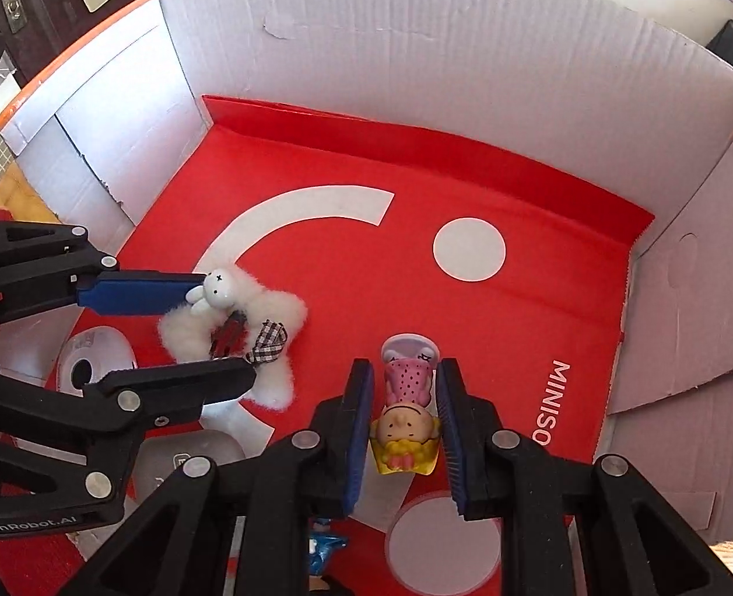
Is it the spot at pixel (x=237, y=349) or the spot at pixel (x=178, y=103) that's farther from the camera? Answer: The spot at pixel (x=178, y=103).
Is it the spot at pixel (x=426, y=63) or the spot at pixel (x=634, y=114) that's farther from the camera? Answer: The spot at pixel (x=426, y=63).
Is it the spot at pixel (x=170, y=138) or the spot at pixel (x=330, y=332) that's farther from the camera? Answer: The spot at pixel (x=170, y=138).
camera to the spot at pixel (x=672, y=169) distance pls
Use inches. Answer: 3.7 in.
